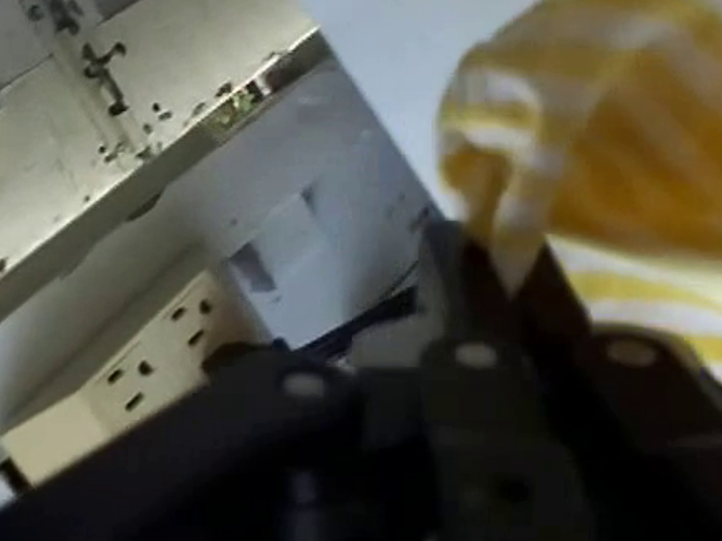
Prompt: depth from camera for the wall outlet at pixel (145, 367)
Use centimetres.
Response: It's roughly 51.5 centimetres from the lens.

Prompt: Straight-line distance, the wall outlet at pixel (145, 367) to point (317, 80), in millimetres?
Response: They're about 216 millimetres apart.

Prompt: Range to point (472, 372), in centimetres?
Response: The depth is 12.6 centimetres.

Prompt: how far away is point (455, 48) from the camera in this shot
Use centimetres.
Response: About 37.7 centimetres from the camera.

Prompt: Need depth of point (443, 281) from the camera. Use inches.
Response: Point (443, 281) sits about 6.0 inches away.

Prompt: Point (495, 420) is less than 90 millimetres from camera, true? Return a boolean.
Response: false

